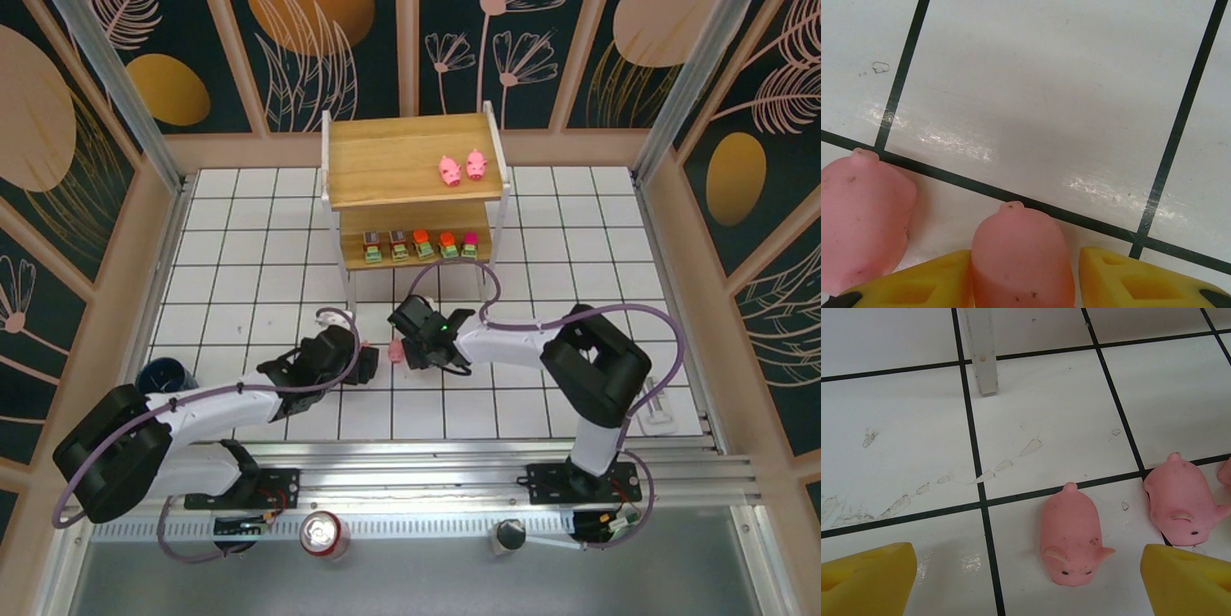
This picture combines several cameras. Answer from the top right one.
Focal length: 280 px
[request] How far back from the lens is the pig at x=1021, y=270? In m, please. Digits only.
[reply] 0.075
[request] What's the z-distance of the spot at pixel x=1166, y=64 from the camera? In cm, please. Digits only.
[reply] 9.9
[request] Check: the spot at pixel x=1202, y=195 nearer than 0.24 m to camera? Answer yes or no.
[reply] yes
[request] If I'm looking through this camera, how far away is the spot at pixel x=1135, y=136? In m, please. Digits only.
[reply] 0.099
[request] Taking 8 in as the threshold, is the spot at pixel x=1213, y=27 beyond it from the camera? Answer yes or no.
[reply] no
